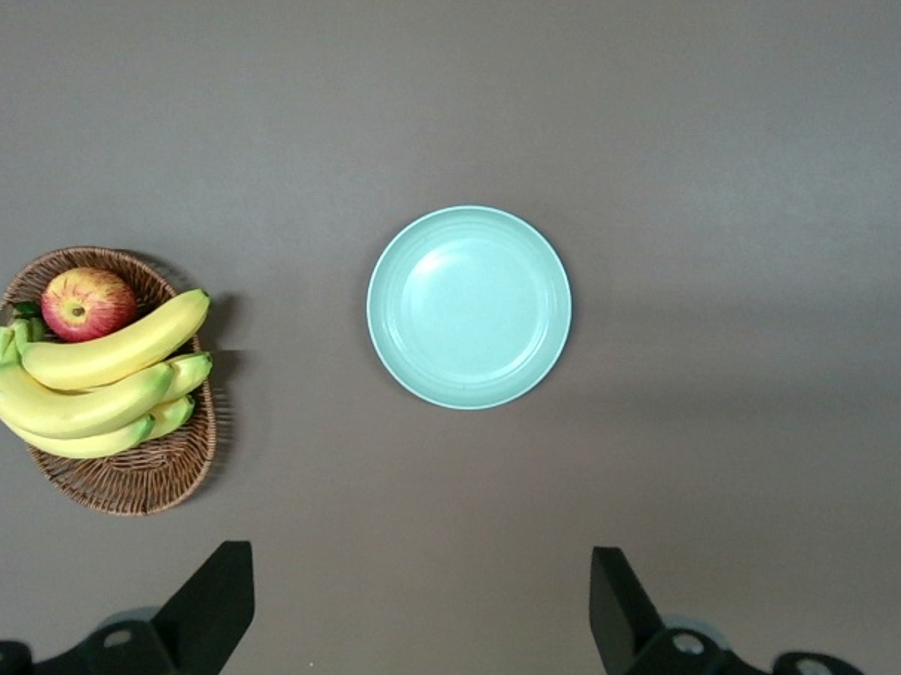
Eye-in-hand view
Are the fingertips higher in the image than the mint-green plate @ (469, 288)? No.
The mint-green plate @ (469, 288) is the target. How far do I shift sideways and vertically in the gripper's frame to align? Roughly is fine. Aligning the claw with the mint-green plate @ (469, 288) in the gripper frame takes 2 cm right and 10 cm up.
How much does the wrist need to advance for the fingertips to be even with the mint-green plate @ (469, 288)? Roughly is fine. The fingertips would come level with the mint-green plate @ (469, 288) after a forward move of 42 cm.
